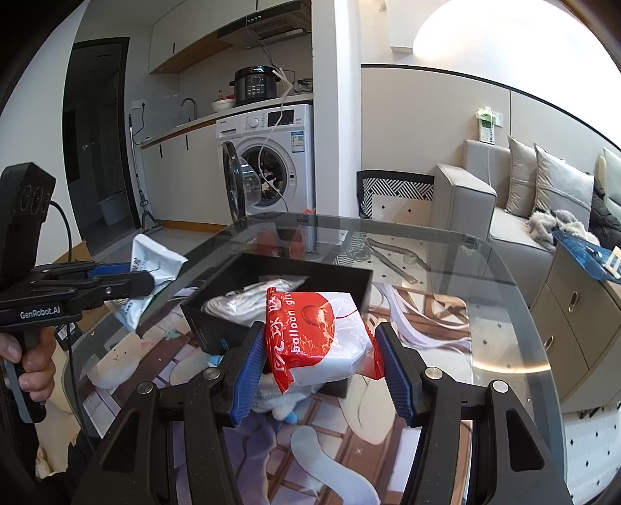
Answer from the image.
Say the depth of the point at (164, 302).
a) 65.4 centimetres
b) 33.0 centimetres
b
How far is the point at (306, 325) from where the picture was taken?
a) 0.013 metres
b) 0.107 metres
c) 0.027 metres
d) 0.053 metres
b
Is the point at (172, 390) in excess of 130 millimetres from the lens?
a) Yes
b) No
b
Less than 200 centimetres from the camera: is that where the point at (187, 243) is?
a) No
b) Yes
b
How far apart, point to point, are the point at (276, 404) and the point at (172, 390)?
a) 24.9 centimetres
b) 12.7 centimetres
b
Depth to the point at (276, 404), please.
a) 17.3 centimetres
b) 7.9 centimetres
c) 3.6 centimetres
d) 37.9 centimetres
a
